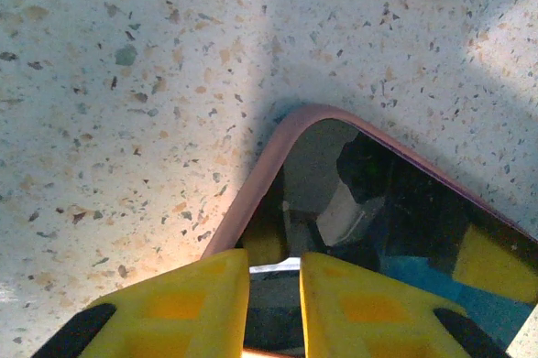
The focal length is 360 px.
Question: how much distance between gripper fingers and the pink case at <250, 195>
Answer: Roughly 2.1 cm.

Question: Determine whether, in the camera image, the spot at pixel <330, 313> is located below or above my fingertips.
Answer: Below.

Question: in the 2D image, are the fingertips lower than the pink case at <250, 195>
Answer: Yes.

